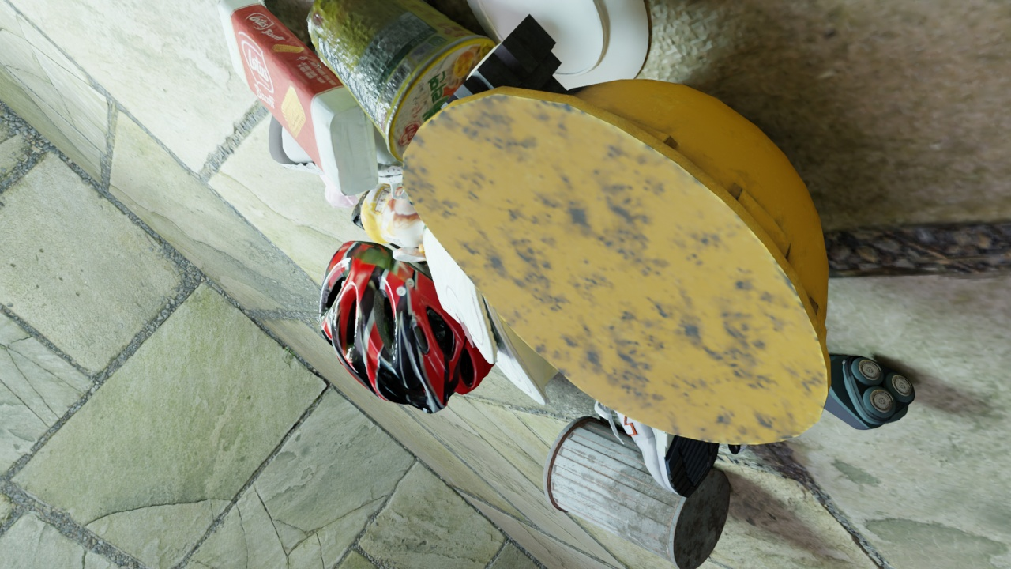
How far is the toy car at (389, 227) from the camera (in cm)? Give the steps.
Edge pixels: (396, 186), (396, 260)
True size ≈ 8.2 cm
Apparent size = 260 - 186 = 74 px
Focal length ≈ 720 px
Distance = focal length * true size / apparent size = 720 * 8.2 / 74 = 79.8 cm
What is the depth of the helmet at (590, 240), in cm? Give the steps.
Edge pixels: (422, 219), (820, 219)
True size ≈ 22.5 cm
Apparent size = 820 - 422 = 398 px
Distance = focal length * true size / apparent size = 720 * 22.5 / 398 = 40.7 cm
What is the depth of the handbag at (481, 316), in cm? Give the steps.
Edge pixels: (422, 245), (547, 383)
True size ≈ 15.8 cm
Apparent size = sqrt((547 - 422)^2 + (383 - 245)^2) = 186 px
Distance = focal length * true size / apparent size = 720 * 15.8 / 186 = 61.2 cm
